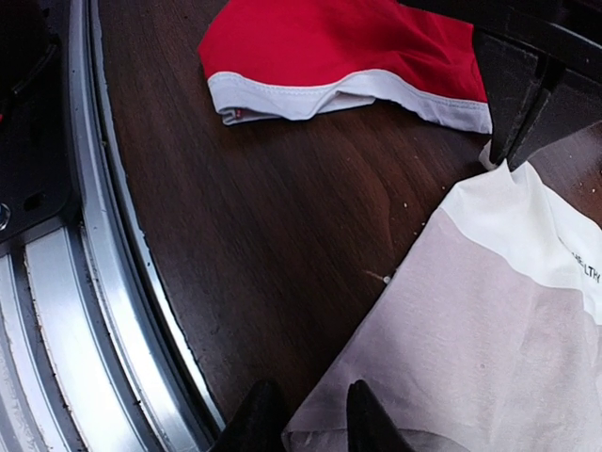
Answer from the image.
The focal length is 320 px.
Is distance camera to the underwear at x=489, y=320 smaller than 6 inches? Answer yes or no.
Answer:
yes
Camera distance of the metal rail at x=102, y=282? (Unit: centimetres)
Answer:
Around 9.7 centimetres.
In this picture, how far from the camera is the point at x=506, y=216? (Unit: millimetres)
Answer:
It's about 135 millimetres away.
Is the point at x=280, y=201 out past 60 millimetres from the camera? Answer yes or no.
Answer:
yes
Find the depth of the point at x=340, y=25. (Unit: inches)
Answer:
Maybe 5.9 inches.
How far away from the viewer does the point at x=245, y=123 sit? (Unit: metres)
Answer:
I'd estimate 0.132 metres.
